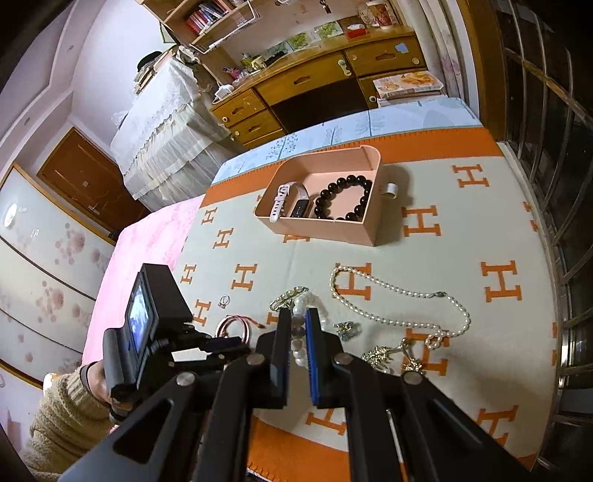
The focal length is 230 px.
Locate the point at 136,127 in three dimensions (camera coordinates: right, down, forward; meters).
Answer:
(-1.364, -1.083, 1.329)

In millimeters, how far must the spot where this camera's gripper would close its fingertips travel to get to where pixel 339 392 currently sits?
64

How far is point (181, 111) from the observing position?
3.598 feet

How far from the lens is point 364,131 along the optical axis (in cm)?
37.3

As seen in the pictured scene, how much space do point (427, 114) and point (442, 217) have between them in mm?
248

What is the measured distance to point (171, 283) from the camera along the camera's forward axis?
0.190m

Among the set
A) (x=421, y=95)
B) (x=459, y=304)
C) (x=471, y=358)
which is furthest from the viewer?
(x=421, y=95)

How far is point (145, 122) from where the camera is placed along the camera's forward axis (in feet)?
4.126

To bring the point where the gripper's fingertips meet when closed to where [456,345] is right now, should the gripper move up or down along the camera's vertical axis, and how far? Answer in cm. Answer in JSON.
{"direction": "down", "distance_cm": 4.8}

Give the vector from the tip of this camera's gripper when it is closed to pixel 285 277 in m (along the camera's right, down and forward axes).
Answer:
(-0.017, -0.007, 0.177)

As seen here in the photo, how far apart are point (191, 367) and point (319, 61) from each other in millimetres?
1150

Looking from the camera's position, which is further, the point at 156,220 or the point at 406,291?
the point at 156,220

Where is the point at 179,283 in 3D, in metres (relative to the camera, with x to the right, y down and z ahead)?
(-0.255, 0.061, 0.444)

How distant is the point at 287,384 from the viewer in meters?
0.072

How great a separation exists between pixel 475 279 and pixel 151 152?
79.52 inches

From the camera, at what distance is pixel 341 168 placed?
337 mm

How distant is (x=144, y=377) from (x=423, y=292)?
28.0 centimetres

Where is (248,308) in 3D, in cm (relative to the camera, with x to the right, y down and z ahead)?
(-7.0, 7.6, 31.4)

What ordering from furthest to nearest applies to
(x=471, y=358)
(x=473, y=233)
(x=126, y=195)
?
(x=126, y=195)
(x=473, y=233)
(x=471, y=358)

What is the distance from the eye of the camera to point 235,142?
1.368 m

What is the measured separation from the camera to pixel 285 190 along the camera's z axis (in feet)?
1.000

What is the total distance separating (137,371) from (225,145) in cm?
149.1

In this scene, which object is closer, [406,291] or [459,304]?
[459,304]

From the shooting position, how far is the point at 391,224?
260mm

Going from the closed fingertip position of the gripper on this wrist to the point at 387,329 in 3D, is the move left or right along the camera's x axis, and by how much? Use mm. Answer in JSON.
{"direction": "right", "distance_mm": 91}

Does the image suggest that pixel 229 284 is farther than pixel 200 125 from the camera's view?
No

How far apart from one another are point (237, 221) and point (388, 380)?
1.334 ft
